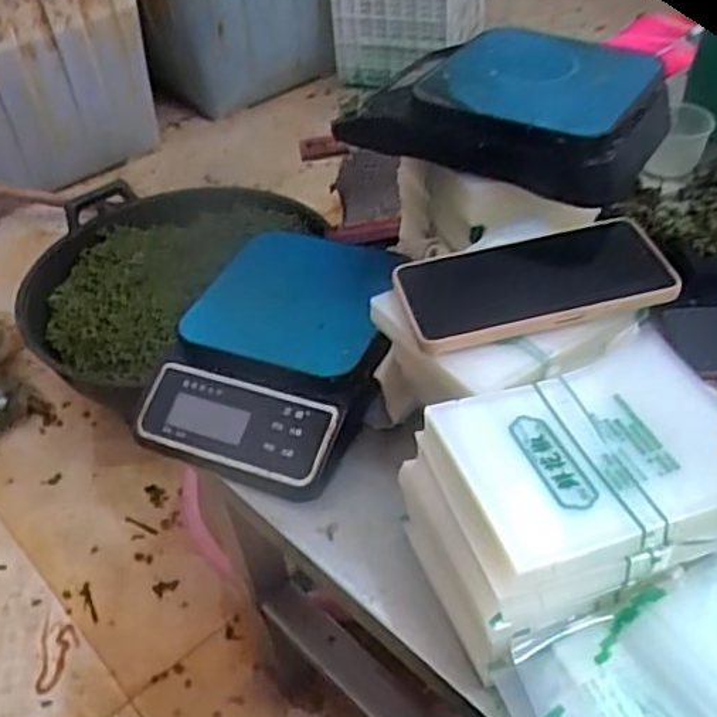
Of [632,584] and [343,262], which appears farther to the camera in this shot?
[343,262]

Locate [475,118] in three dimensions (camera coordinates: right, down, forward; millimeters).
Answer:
(80, -164, 551)

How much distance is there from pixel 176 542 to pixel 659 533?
0.818 metres

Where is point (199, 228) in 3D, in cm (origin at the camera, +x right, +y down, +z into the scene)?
(-26.7, -21.7, 133.7)

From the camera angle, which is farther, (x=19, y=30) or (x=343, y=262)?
(x=19, y=30)

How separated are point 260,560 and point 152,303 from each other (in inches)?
23.44

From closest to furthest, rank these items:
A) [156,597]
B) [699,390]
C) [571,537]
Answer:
[571,537] < [699,390] < [156,597]

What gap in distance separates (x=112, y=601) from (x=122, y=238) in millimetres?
632

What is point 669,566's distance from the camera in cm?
39.5

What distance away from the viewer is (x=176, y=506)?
1122 mm

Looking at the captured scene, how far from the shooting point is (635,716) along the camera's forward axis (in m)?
0.369

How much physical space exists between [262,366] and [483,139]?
0.721 ft

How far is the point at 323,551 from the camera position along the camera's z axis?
0.500 meters

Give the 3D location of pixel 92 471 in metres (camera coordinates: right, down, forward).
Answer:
(-0.400, 0.170, 1.197)

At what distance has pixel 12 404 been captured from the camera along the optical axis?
1.284 metres

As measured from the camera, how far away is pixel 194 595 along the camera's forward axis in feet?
3.286

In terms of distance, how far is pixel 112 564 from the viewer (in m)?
1.061

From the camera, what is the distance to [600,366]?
456mm

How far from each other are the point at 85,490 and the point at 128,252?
0.415m

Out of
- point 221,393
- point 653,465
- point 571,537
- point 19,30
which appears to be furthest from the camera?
point 19,30

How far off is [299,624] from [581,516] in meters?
0.422

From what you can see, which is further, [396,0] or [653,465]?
[396,0]

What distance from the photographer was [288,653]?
0.832 meters
